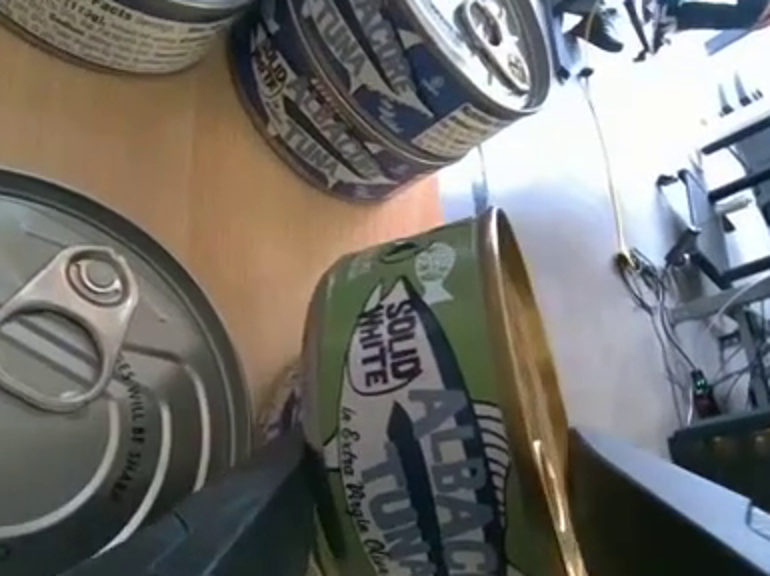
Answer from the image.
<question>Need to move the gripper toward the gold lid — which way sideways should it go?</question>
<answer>Right.</answer>
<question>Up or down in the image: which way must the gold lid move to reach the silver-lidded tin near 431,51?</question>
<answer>Up.</answer>
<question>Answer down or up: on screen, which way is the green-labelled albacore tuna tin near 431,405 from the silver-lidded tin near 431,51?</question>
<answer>Down.</answer>
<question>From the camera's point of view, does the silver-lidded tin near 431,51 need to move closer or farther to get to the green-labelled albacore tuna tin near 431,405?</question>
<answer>Closer.</answer>
